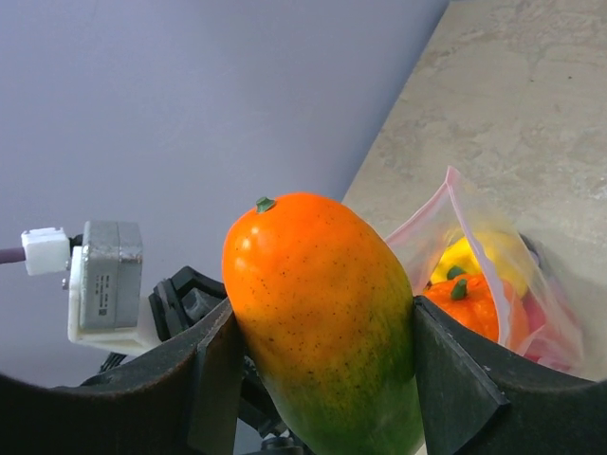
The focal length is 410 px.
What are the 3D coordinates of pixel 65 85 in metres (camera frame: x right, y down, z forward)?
(-0.275, -0.165, 0.500)

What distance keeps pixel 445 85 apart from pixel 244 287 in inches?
24.68

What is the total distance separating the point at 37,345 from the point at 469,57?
0.747 m

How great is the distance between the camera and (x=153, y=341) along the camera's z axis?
0.217 metres

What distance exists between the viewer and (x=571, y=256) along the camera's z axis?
16.50 inches

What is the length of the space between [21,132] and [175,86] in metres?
0.184

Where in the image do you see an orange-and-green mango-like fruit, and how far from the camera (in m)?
(324, 284), 0.116 m

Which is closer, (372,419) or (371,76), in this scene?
(372,419)

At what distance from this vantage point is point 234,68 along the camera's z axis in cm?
59.1

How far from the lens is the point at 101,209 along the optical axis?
558 mm

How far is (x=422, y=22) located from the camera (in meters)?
0.728

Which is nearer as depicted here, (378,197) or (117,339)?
(117,339)

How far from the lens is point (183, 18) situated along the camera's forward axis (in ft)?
1.770

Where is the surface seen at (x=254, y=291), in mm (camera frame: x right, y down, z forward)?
(-13, 18, 117)

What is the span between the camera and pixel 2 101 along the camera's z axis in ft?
1.560

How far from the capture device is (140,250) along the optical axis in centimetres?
19.7

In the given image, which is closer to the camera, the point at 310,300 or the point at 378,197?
the point at 310,300

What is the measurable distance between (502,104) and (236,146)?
386 mm
